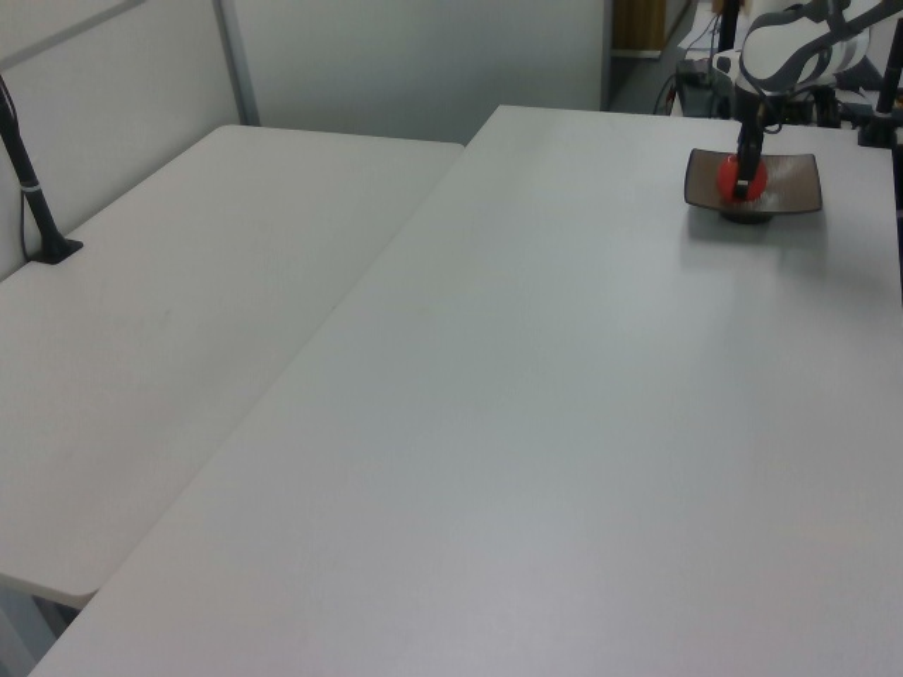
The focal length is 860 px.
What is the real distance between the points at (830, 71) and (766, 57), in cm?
10.9
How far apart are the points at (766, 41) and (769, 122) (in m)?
0.212
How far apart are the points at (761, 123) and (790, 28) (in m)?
0.231
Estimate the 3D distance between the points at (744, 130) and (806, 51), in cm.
28.4
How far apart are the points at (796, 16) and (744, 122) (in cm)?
24.9
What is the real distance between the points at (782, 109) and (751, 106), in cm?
5.0
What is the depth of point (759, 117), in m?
1.316
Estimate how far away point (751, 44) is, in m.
1.152
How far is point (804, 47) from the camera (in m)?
1.098
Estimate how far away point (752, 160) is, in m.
1.335
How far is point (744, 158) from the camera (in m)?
1.332
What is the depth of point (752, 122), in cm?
132.4
